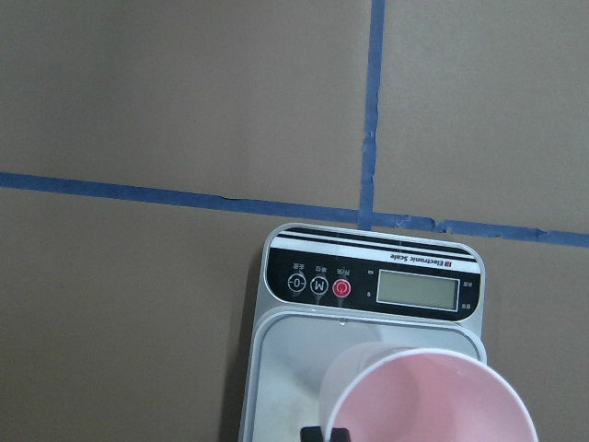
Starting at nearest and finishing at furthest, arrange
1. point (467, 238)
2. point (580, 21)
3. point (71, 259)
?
1. point (71, 259)
2. point (467, 238)
3. point (580, 21)

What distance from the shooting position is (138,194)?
0.960ft

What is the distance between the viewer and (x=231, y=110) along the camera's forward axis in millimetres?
304

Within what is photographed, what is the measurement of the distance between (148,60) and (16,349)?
214mm

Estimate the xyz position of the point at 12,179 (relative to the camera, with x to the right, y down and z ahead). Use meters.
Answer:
(-0.190, -0.030, 0.288)

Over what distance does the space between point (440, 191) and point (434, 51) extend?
106mm

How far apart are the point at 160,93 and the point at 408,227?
7.84 inches

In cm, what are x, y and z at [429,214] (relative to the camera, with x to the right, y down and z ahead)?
(9.6, -0.7, 30.7)

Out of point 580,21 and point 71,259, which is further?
point 580,21

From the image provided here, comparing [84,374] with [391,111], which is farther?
[391,111]

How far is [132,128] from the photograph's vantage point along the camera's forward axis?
29.7 cm

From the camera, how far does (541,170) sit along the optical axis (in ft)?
1.041

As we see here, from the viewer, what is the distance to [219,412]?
0.283 meters

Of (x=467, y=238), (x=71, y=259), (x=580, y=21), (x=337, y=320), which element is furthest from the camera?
(x=580, y=21)

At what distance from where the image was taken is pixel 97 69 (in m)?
0.299

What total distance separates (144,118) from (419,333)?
233 mm

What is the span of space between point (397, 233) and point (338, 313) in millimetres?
76

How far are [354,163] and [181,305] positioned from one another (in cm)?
15.5

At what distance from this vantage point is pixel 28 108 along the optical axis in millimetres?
293

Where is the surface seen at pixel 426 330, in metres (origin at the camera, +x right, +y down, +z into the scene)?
(0.082, 0.066, 0.266)

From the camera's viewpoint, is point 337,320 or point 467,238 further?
point 467,238

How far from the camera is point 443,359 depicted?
21.2cm

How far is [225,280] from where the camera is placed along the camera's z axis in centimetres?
29.1
